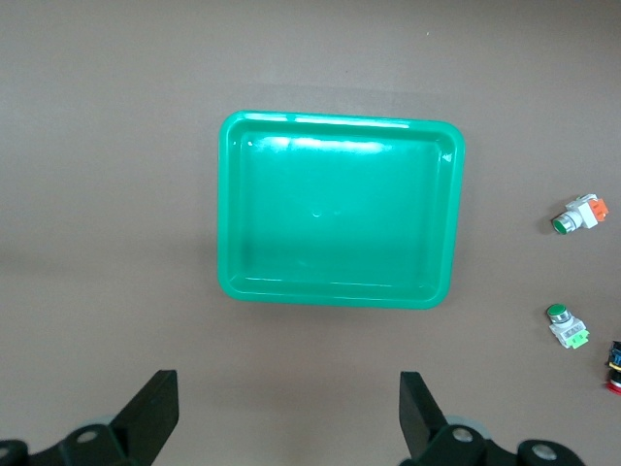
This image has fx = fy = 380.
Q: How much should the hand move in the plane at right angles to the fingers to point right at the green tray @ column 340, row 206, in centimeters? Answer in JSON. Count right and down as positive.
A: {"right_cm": 4.8, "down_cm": -7.3}
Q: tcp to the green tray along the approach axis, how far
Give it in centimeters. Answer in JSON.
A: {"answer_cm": 39.2}
